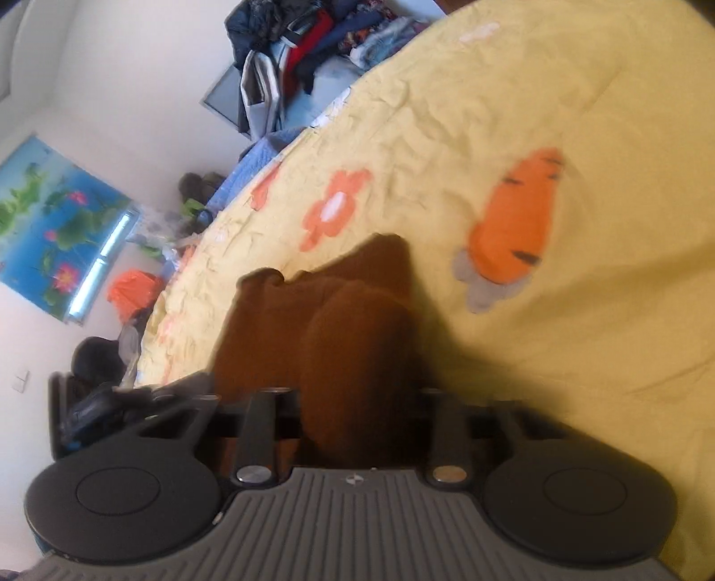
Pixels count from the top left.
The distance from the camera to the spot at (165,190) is 2.7 m.
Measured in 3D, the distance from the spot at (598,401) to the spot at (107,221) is 3.0 m.
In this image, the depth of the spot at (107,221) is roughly 2.2 m.
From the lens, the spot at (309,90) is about 1.7 m away.
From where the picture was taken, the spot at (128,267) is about 2.2 m away.
